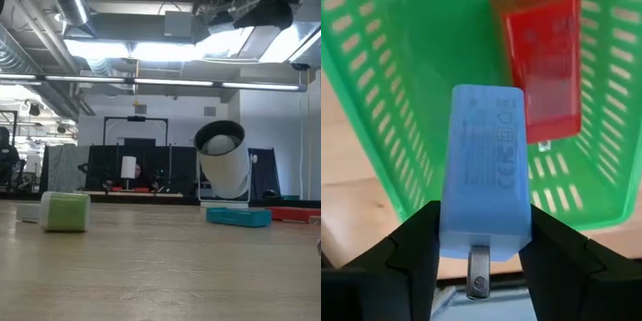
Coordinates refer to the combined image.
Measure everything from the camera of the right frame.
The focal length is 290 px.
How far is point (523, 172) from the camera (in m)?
0.09
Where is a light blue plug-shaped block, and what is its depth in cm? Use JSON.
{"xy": [483, 169], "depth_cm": 8.7}
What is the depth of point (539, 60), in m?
0.11
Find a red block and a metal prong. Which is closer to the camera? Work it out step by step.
Red block: at (541, 71), depth ≈ 11.1 cm
Metal prong: at (476, 268), depth ≈ 8.7 cm
Comparison: 8.7 < 11.1
Answer: metal prong
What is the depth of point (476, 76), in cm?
15.3
